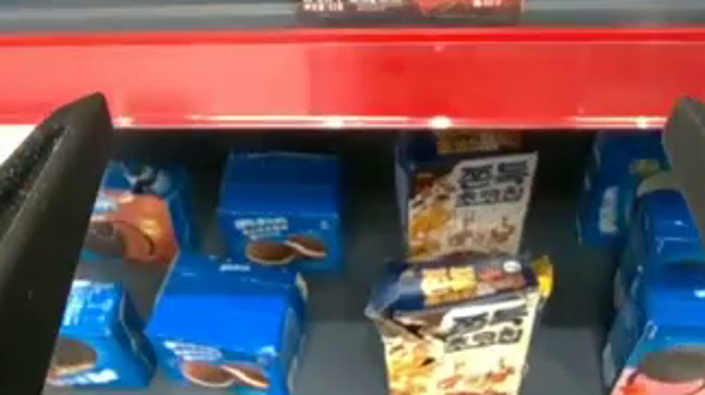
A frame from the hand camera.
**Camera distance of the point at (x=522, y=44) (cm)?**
approx. 27.3 centimetres

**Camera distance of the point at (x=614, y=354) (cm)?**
approx. 56.0 centimetres

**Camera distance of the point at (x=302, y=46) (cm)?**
approx. 27.7 centimetres

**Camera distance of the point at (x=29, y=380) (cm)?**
approx. 9.3 centimetres

